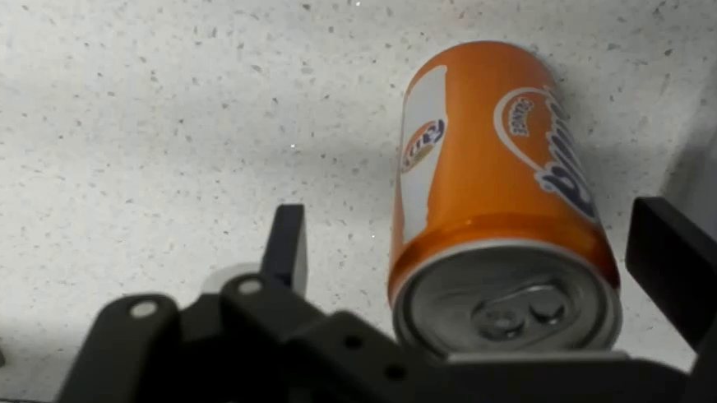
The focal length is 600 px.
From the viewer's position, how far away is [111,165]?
265 mm

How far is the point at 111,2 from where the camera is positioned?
215 mm

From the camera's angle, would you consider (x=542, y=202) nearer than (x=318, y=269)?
Yes

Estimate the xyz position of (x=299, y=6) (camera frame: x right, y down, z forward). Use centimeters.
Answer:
(-2.1, -6.9, 20.9)

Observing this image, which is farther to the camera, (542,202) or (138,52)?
(138,52)

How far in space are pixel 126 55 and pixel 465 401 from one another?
0.659 ft

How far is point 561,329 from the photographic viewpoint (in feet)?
0.482

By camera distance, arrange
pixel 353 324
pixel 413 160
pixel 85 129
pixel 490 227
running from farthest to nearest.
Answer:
pixel 85 129, pixel 413 160, pixel 490 227, pixel 353 324

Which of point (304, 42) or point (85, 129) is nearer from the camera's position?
point (304, 42)

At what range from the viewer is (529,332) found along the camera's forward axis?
14.8 cm

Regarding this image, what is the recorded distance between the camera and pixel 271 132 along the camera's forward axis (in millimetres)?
244

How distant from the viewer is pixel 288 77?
0.228m

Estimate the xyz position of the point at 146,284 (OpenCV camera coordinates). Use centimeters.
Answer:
(-11.0, 4.3, 31.4)

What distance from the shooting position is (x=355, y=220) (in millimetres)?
270

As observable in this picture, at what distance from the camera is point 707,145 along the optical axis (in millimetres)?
228

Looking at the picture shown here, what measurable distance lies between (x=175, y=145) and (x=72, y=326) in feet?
0.508

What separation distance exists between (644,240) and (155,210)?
0.209 metres

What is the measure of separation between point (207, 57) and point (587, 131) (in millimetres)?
148

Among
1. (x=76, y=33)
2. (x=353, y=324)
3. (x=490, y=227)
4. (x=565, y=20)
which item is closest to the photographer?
(x=353, y=324)

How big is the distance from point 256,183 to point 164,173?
0.136 feet

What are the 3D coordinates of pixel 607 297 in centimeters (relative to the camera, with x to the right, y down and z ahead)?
(5.7, 2.2, 14.1)

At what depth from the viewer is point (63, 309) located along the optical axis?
0.335m

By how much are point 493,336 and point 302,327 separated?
0.233ft
